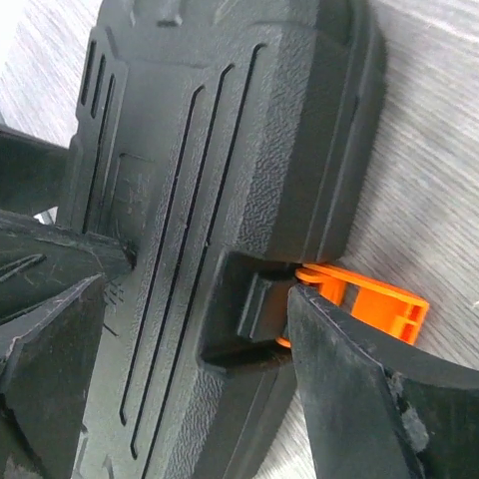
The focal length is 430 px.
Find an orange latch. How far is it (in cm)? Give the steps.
Position in the image: (389, 308)
Edge pixels: (302, 267), (421, 323)
Span in the image = √((421 - 302)² + (323 - 267)²) = 132 px
True span ≈ 4.7 cm
Distance from the camera = focal length · true span / span in the image = 430 · 4.7 / 132 = 15.3 cm
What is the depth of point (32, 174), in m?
0.249
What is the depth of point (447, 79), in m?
0.160
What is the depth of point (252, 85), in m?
0.139
